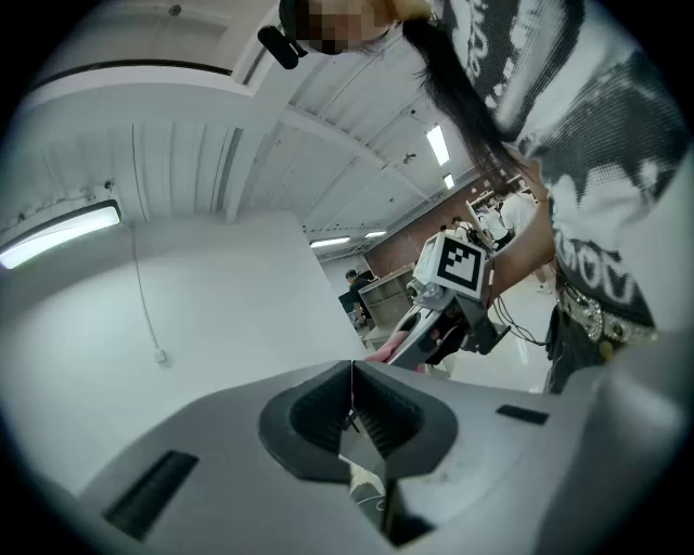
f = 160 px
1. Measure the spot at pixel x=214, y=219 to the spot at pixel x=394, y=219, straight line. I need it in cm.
462.0 cm
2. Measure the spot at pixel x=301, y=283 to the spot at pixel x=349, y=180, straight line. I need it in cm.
182.3 cm
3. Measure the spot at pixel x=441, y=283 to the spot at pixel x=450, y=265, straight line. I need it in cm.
2.5 cm
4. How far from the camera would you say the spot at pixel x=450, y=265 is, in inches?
6.5 in
